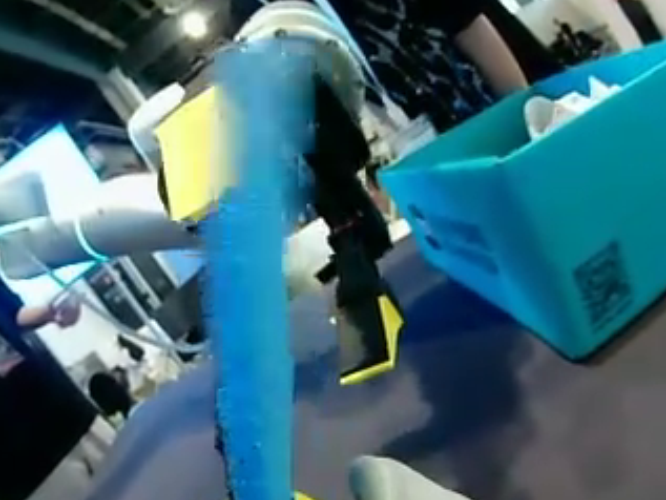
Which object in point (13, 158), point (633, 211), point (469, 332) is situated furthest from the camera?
point (13, 158)

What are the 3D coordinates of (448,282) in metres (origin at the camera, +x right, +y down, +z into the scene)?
(0.134, 0.034, 0.502)

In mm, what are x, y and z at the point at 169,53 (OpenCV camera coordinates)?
(-2448, -3242, 6238)

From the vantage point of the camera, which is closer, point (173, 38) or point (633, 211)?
point (633, 211)

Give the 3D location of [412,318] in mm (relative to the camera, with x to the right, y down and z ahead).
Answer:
(88, 72, 473)

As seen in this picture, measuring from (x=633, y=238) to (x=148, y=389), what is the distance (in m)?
4.325

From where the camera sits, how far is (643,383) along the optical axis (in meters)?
0.203

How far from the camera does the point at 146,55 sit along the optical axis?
6.027 meters

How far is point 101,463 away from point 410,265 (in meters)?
0.622

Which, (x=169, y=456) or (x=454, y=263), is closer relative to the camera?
(x=454, y=263)

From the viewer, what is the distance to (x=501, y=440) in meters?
0.237

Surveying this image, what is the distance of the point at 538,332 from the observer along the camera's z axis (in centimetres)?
30.2

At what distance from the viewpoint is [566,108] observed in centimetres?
41.3

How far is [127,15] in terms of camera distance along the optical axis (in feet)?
18.260

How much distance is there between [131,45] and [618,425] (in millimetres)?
7441

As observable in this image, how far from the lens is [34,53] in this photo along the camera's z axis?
4636mm

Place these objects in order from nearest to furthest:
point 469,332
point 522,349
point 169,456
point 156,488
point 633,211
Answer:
1. point 633,211
2. point 522,349
3. point 469,332
4. point 156,488
5. point 169,456

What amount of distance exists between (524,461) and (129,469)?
55.9 centimetres

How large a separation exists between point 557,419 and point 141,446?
0.614m

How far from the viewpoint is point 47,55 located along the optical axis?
15.981 ft

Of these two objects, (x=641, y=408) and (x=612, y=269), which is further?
(x=612, y=269)

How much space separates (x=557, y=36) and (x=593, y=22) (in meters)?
0.748

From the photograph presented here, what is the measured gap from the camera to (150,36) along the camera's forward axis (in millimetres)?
6013
